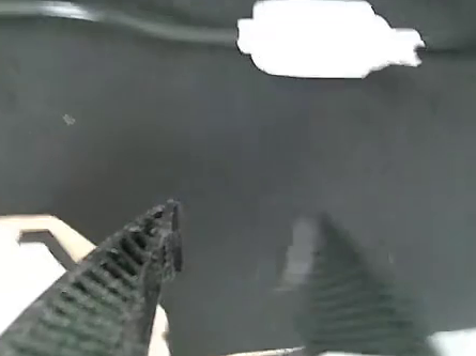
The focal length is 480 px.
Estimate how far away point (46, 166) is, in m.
0.223
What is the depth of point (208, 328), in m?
0.264
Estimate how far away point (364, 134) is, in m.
0.245
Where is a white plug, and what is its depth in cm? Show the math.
Pixel: (306, 37)
Edge pixels: (239, 38), (420, 38)
Size in pixels = 420 − 239 = 181 px
Actual size ≈ 8.9 cm
Distance = focal length × actual size / size in pixels = 480 × 8.9 / 181 = 23.6 cm
